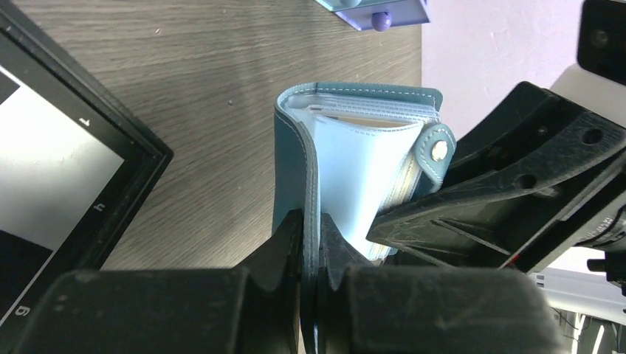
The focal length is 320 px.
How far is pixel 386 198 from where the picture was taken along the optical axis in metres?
0.15

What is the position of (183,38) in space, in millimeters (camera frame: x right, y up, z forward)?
(-64, 69, 157)

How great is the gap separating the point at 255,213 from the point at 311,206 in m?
0.13

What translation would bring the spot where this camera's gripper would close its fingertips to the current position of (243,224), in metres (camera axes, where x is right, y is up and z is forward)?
(-0.042, -0.012, 0.059)

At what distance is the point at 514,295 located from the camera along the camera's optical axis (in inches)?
1.27

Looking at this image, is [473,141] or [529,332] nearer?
[529,332]

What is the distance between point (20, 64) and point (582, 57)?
9.56 inches

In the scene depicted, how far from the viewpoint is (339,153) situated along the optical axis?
0.13 metres

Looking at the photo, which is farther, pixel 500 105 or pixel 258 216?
pixel 258 216

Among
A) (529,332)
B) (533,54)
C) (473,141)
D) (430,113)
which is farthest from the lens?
(533,54)

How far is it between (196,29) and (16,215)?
0.12 metres

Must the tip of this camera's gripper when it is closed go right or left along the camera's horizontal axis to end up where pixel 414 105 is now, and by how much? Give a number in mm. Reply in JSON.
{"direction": "right", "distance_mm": 47}

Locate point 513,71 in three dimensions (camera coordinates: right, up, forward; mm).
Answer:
(392, 209, 618)

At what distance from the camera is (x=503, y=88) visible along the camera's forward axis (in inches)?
25.08

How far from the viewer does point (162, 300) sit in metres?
0.03

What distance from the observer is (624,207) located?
0.595ft

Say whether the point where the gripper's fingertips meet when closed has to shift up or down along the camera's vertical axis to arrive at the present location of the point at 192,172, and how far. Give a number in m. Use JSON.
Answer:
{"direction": "up", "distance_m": 0.021}

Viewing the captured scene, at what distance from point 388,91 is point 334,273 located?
0.09 meters

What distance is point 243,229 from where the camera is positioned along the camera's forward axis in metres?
0.21

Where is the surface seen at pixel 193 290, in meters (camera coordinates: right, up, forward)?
(-0.012, -0.012, 0.033)

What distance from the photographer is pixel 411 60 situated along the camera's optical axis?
23.03 inches

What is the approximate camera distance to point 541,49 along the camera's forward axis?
0.58 metres

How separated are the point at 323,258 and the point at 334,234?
20 mm

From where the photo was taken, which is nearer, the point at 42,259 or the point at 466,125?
the point at 42,259

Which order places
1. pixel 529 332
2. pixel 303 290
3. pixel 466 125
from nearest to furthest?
pixel 529 332
pixel 303 290
pixel 466 125

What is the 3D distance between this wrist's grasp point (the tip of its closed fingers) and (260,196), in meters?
0.08
